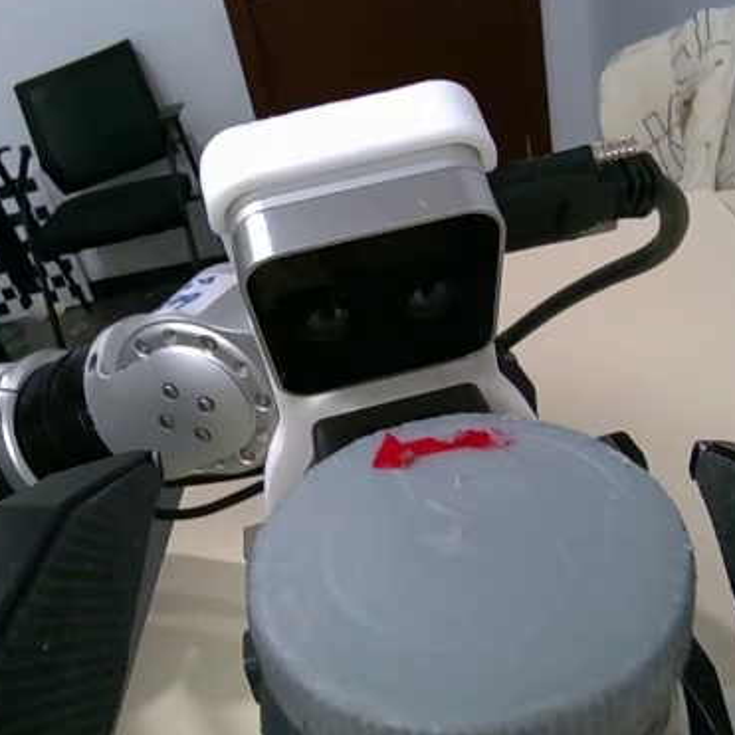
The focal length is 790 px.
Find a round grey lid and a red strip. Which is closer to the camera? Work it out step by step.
Round grey lid: at (472, 611), depth ≈ 7.0 cm
Red strip: at (397, 454), depth ≈ 9.1 cm
Compare the depths: 7.0 < 9.1
Closer to the camera: round grey lid
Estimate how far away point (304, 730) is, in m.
0.073
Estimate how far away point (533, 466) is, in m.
0.084
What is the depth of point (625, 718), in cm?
6.6
